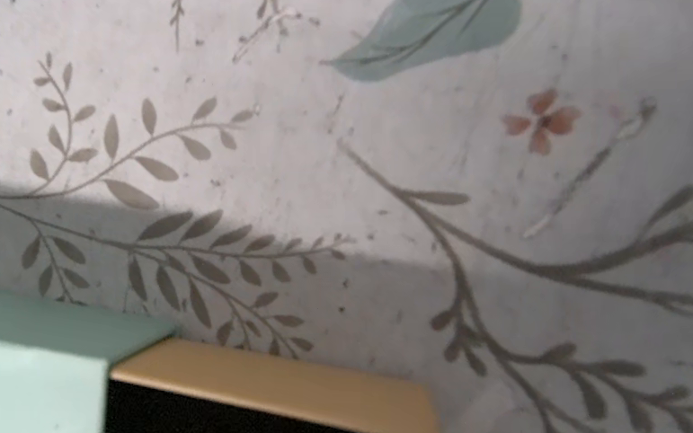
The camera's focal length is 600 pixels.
The surface at (501, 24) lies at roughly 0.121 meters from the camera.
In this image, the depth of the surface at (667, 231) is roughly 0.118 meters.
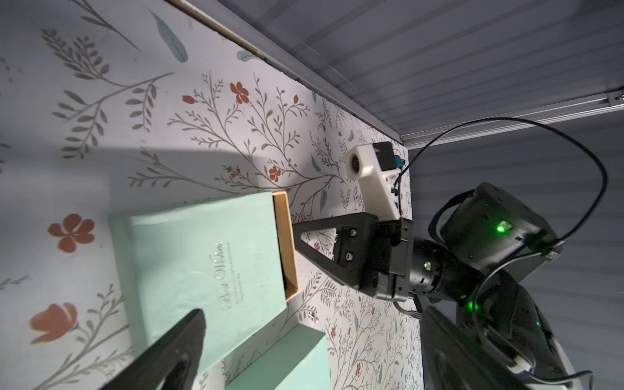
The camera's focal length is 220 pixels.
The surface at (95, 272) lies at roughly 0.117 meters from the camera.
In this image, the depth of the surface at (372, 212) is roughly 0.238 meters.
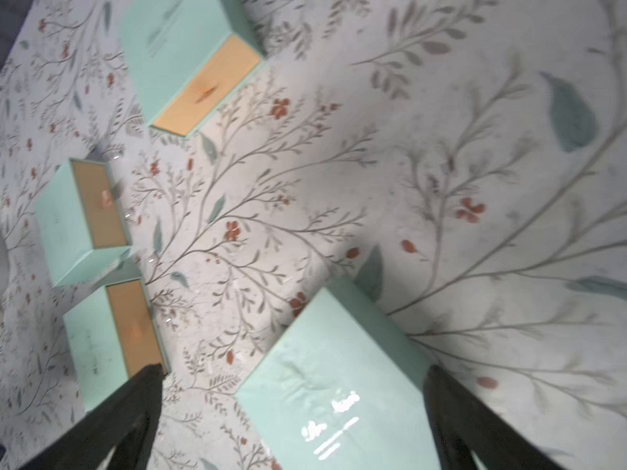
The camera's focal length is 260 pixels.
The surface at (462, 77) lies at roughly 0.136 meters from the camera.
In this image, the depth of the surface at (536, 96) is roughly 0.125 meters.
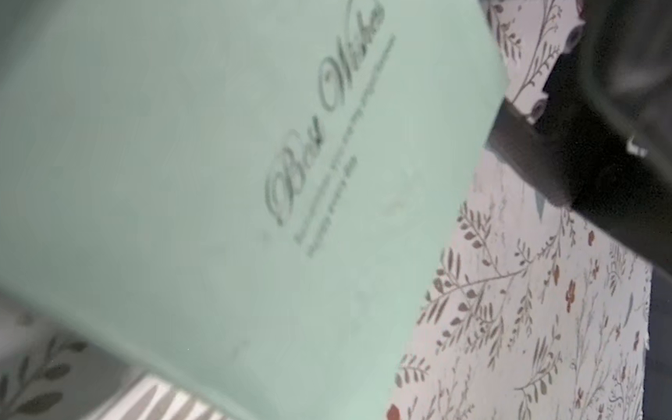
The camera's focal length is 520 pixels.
The jewelry box @ (173, 114) lies at roughly 0.070 meters from the camera.
In this image, the depth of the surface at (506, 372) is roughly 0.270 meters.
